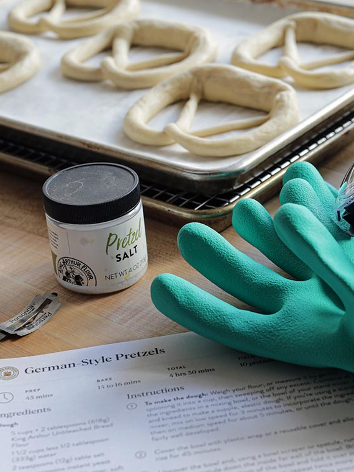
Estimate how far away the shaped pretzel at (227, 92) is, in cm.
92.0
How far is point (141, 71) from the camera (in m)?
1.092
